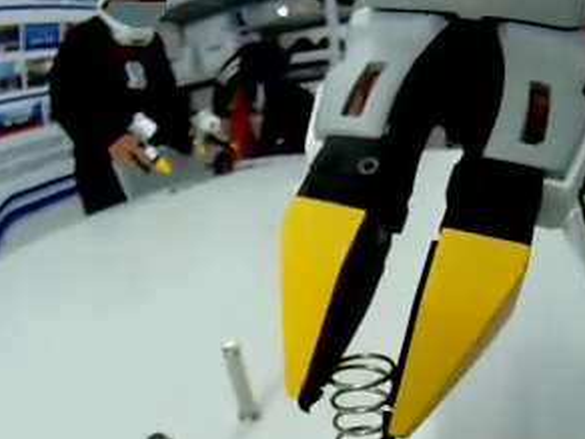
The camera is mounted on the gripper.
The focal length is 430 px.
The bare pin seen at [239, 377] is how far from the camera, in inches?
About 10.0 inches.

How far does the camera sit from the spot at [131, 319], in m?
About 0.447 metres.

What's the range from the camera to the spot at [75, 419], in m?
About 0.282 metres.

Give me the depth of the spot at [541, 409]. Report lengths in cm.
About 21.9 centimetres.

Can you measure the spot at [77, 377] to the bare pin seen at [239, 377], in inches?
About 7.7 inches.

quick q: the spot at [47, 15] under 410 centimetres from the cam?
Yep.

